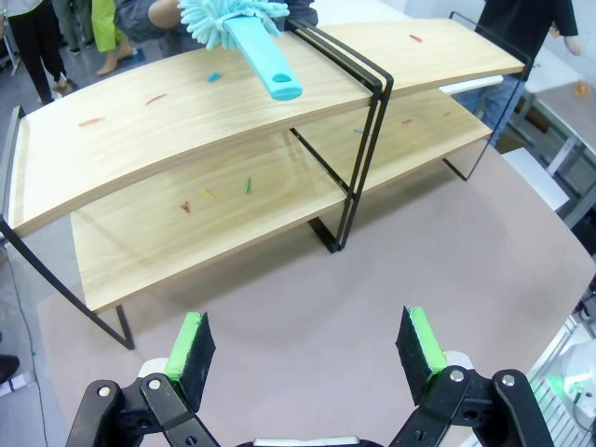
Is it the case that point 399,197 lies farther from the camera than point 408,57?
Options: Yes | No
Yes
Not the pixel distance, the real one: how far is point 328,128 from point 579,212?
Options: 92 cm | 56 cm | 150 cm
150 cm
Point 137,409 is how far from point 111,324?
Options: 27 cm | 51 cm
51 cm
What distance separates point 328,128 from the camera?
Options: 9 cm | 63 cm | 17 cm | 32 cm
63 cm
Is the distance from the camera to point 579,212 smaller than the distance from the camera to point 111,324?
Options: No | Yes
No
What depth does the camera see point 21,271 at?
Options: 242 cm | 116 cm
116 cm
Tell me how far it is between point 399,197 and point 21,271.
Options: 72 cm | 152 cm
152 cm
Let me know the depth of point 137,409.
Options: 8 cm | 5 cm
8 cm
